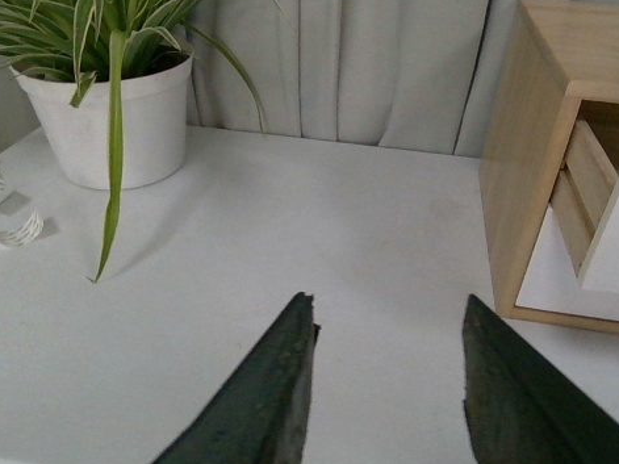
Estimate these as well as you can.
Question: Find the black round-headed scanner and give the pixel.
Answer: I can't find the black round-headed scanner in this picture.

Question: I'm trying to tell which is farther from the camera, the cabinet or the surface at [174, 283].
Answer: My answer is the surface at [174, 283].

